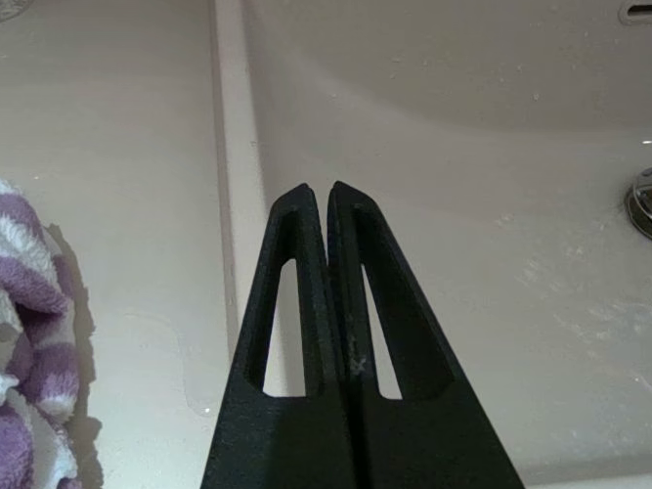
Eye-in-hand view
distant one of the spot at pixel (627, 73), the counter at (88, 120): the spot at pixel (627, 73)
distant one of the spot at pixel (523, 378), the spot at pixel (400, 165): the spot at pixel (400, 165)
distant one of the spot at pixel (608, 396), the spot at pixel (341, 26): the spot at pixel (341, 26)
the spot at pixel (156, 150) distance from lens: 392 mm
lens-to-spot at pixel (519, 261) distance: 403 mm
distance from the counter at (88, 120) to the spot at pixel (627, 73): 379 mm
